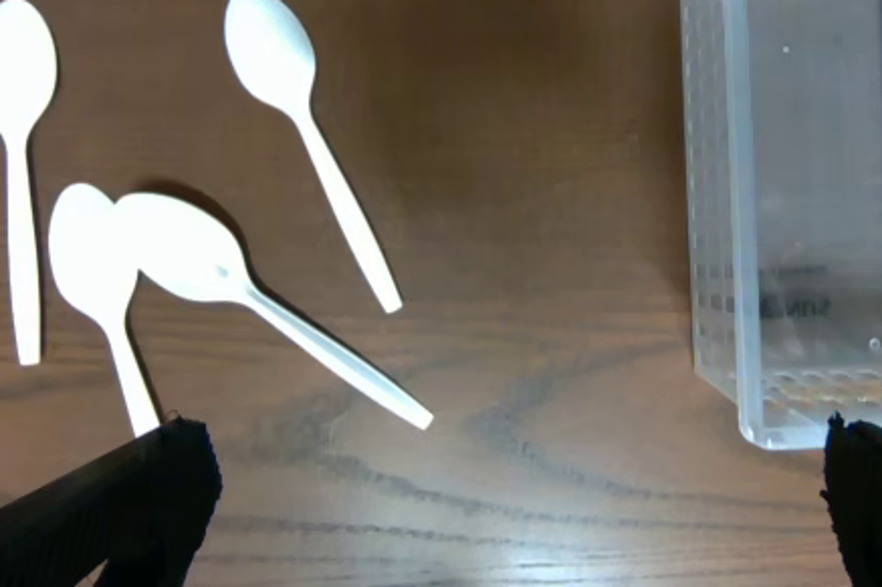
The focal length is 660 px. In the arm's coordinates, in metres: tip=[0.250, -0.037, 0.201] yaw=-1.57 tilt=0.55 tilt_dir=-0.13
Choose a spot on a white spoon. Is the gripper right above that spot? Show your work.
White spoon: pixel (13, 59)
Going straight down, the gripper lands at: (475, 335)
Error right in the picture ~ -0.215 m
Error up in the picture ~ 0.125 m
Picture right, in the arm's axes = (cos(yaw), sin(yaw)) = (cos(-1.57), sin(-1.57)) = (0.001, -1.000)
Picture up, in the arm's axes = (-sin(yaw), cos(yaw)) = (1.000, 0.001)
Move = error right * picture right + error up * picture up = -0.215 * (0.001, -1.000) + 0.125 * (1.000, 0.001) = (0.125, 0.215) m
Goal = tip + move = (0.250, -0.037) + (0.125, 0.215) = (0.375, 0.178) m
Length of the move = sqrt(0.125**2 + 0.215**2) = 0.249 m
Lined up (within 0.02 m)? 0.249 >= 0.02, so no
